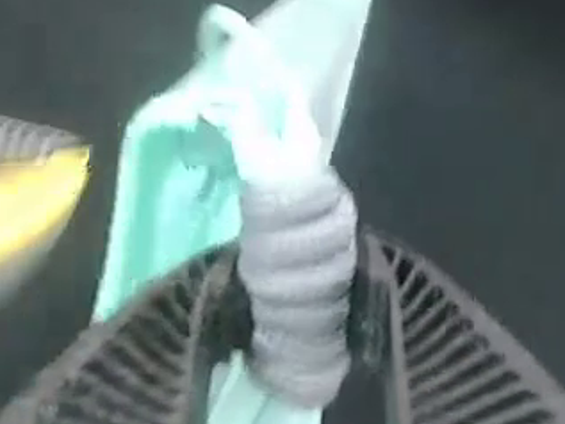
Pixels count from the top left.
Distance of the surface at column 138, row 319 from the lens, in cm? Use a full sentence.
The range from the camera to the surface at column 138, row 319 is 10.8 centimeters.
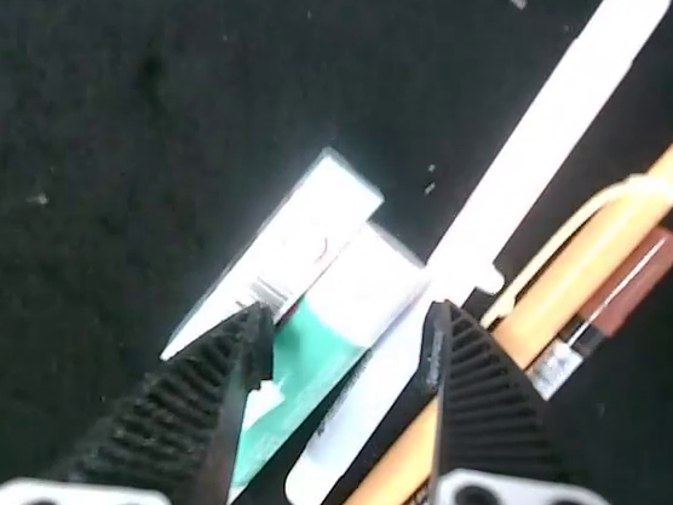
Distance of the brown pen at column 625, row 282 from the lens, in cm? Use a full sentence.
The range from the camera to the brown pen at column 625, row 282 is 12.7 centimeters.
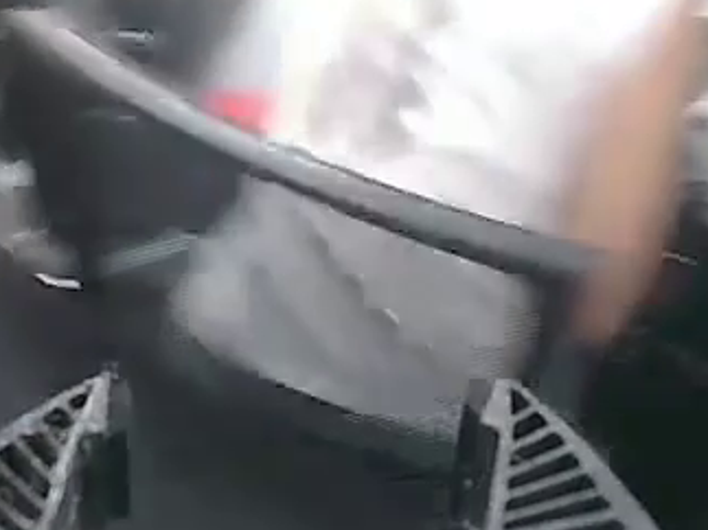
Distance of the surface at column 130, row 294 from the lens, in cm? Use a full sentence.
The range from the camera to the surface at column 130, row 294 is 69.9 centimeters.
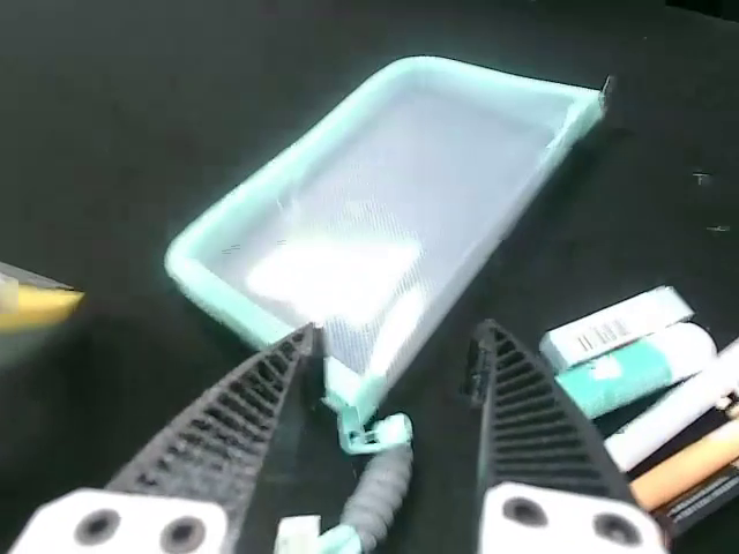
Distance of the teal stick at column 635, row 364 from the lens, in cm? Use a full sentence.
The range from the camera to the teal stick at column 635, row 364 is 20.7 centimeters.
